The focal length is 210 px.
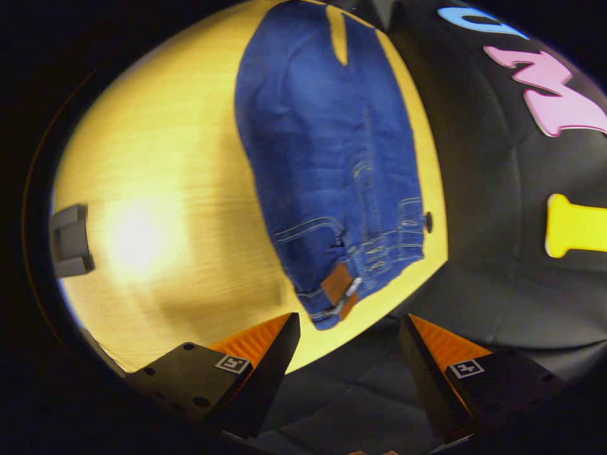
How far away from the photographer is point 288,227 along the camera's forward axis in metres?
0.186

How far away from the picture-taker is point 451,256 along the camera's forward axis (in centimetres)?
44.9

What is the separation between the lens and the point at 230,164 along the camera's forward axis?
167 mm

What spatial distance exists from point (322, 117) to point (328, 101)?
3.4cm

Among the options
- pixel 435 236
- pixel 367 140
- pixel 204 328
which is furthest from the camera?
pixel 435 236

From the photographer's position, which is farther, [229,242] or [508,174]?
[508,174]

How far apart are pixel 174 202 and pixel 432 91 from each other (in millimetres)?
674

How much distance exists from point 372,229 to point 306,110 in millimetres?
183

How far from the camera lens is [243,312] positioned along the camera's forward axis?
0.559ft

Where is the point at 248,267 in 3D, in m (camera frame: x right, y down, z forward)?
(-0.051, 0.041, 0.178)

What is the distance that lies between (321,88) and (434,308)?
0.684 metres

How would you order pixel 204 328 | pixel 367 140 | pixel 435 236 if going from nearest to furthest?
pixel 204 328, pixel 367 140, pixel 435 236

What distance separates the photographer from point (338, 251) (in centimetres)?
20.9

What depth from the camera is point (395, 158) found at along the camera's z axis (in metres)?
0.294

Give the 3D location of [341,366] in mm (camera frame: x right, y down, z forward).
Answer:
(83, 445, 441)

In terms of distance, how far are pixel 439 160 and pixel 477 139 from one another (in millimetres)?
138

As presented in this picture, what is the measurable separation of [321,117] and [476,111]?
1.446 feet

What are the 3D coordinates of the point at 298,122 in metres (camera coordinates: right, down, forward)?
(-0.011, -0.126, 0.189)

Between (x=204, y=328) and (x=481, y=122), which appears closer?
(x=204, y=328)

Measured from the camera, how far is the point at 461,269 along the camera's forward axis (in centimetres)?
41.8

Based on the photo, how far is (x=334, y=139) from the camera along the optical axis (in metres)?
0.215

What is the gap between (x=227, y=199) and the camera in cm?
16.8

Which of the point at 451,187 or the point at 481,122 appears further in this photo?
the point at 451,187
